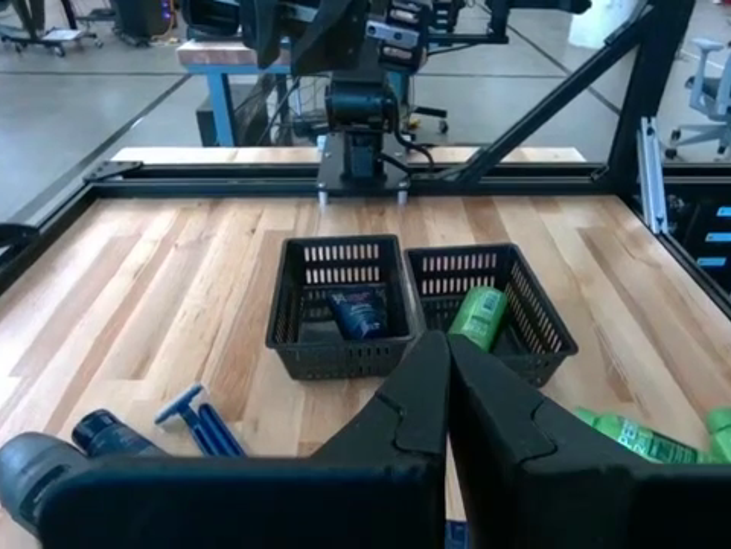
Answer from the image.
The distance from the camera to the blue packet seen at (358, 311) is 44.2 cm.
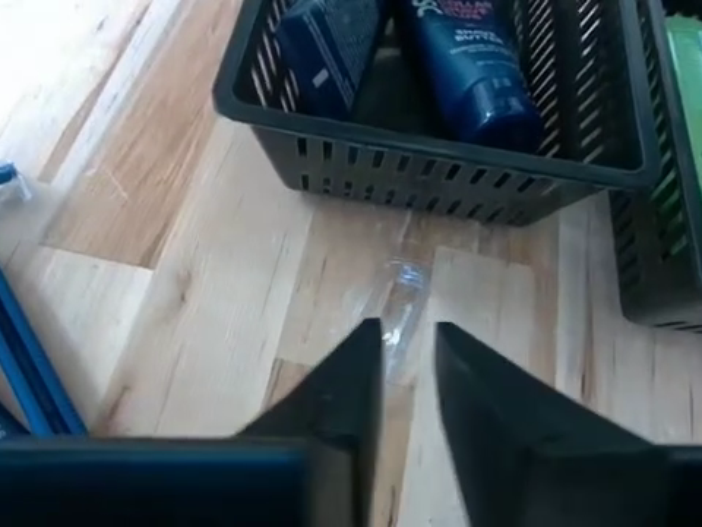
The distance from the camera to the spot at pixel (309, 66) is 15.4 cm.
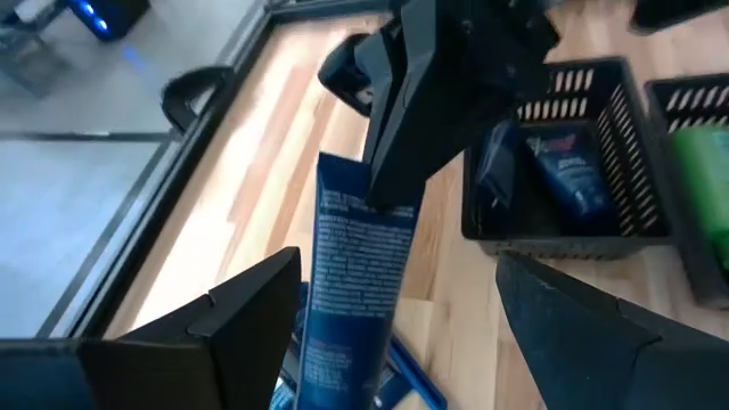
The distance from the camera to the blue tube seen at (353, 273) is 12.8 cm.
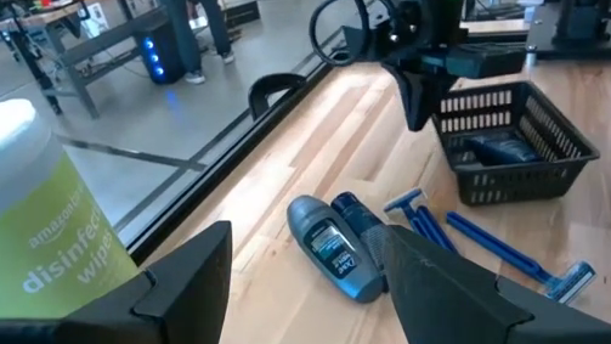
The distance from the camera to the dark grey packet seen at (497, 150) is 40.5 cm.
